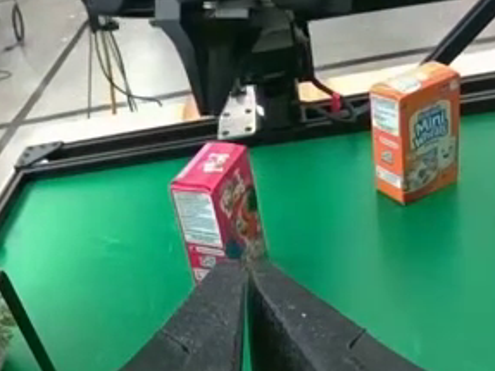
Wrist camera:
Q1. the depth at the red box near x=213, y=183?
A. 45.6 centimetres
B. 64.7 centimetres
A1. A.

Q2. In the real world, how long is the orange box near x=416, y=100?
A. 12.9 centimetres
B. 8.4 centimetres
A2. A.

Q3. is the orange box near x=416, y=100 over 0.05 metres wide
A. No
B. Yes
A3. B.

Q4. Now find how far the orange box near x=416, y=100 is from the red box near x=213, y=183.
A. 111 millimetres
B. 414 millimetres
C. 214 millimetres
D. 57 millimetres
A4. C.

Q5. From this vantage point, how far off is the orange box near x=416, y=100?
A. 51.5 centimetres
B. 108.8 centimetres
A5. A.

